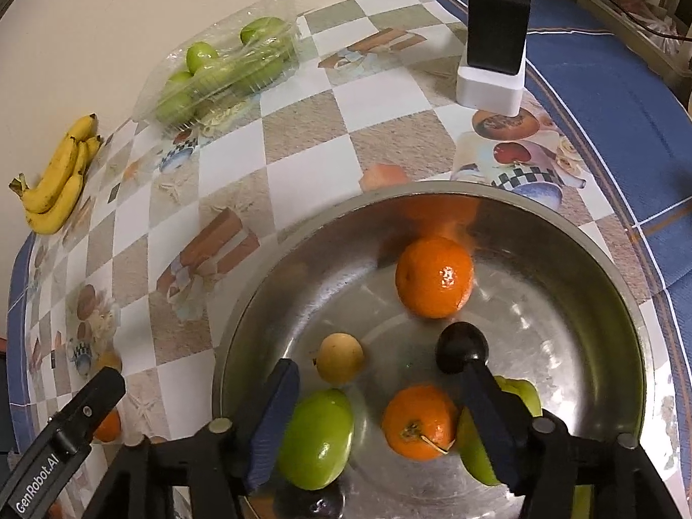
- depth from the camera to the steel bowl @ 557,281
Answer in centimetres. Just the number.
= 15.1
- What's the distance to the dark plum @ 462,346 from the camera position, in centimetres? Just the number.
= 14.2
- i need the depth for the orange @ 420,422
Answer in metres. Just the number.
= 0.127
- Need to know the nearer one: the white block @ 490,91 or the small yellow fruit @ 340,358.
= small yellow fruit
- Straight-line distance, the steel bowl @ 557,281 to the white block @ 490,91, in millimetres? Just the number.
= 138
